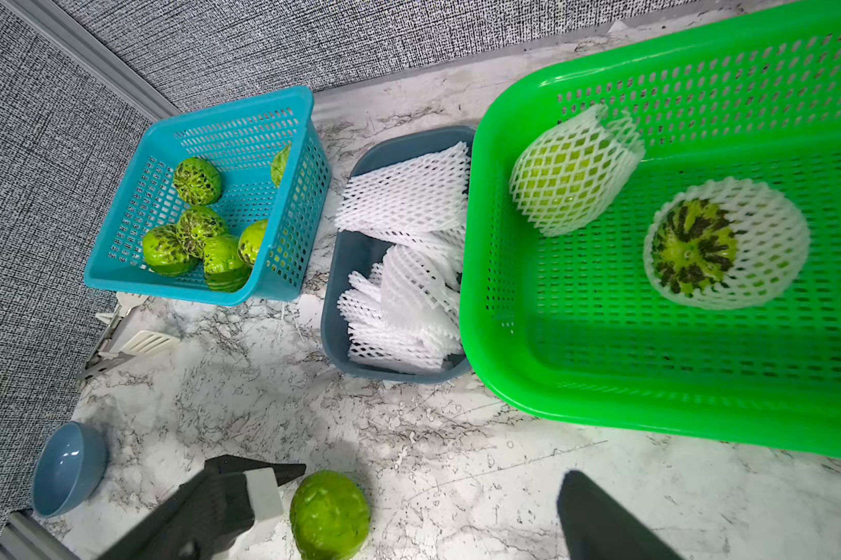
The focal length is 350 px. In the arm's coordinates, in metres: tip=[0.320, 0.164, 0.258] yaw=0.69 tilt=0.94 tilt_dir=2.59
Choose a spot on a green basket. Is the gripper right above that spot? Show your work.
Green basket: at (664, 405)
Going straight down, the gripper lands at: (510, 469)
Gap right in the picture ≈ 0.102 m
Gap up in the picture ≈ 0.037 m
Picture right, in the arm's axes = (cos(yaw), sin(yaw)) = (cos(0.69), sin(0.69)) = (0.771, 0.637)
Picture up, in the arm's axes = (-sin(yaw), cos(yaw)) = (-0.637, 0.771)
Move = gap right × picture right + gap up × picture up = 0.102 × (0.771, 0.637) + 0.037 × (-0.637, 0.771) = (0.055, 0.094) m
Target = tip + move = (0.320, 0.164) + (0.055, 0.094) = (0.375, 0.258) m
Length of the move = √(0.055² + 0.094²) = 0.109 m
Lined up (within 0.02 m)? 0.109 ≥ 0.02, so no
